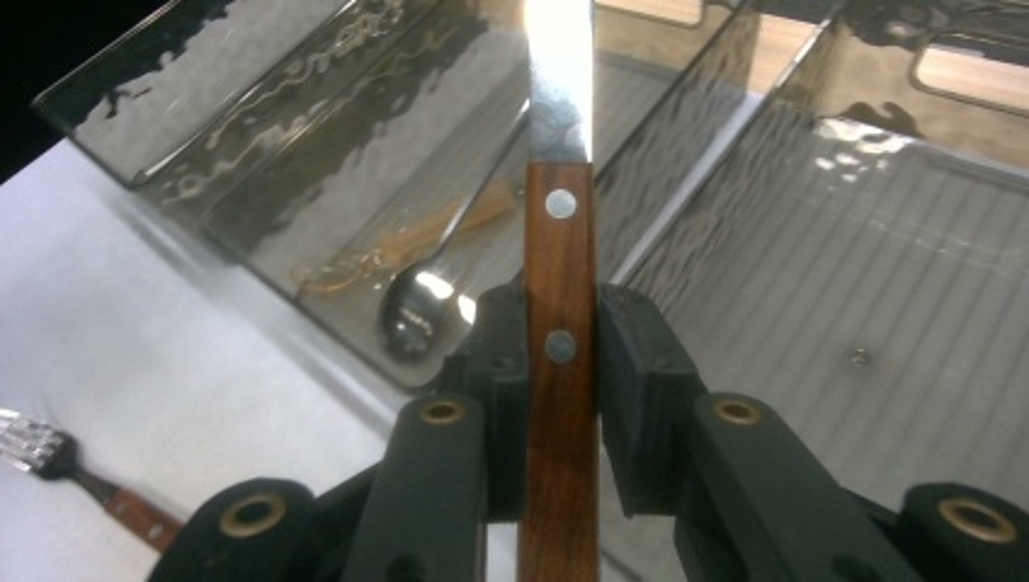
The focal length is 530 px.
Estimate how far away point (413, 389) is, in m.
0.25
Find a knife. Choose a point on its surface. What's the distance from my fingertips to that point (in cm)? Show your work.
Where the fingertips would meet: pixel (555, 322), depth ≈ 11.2 cm
Knife: pixel (561, 263), depth ≈ 8.5 cm
Ahead = object depth − fingertip depth = 8.5 − 11.2 = -2.7 cm
Right of the fingertips ≈ -0.1 cm
Down from the fingertips ≈ -1.1 cm
Total distance = √(ahead² + right² + down²) = √((-2.7)² + (-0.1)² + (-1.1)²) = 2.9 cm
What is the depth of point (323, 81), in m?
0.32
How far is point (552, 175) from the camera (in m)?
0.09
